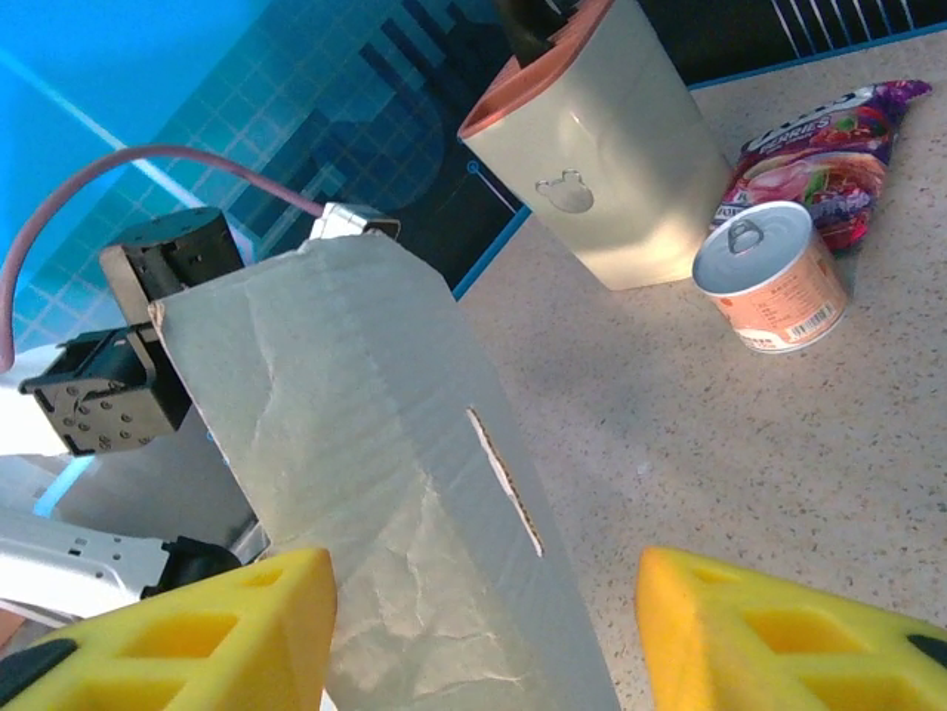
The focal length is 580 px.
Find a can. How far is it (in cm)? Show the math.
Position in the image: (764, 265)
Edges: (735, 217), (805, 346)
Span in the image = sqrt((805 - 735)^2 + (346 - 217)^2) = 147 px
True span ≈ 9.5 cm
Depth = focal length * true span / span in the image = 580 * 9.5 / 147 = 37.5 cm
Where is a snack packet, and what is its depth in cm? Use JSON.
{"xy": [823, 162], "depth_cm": 39.6}
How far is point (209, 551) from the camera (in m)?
0.515
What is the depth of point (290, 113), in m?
0.725
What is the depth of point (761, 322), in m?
0.354
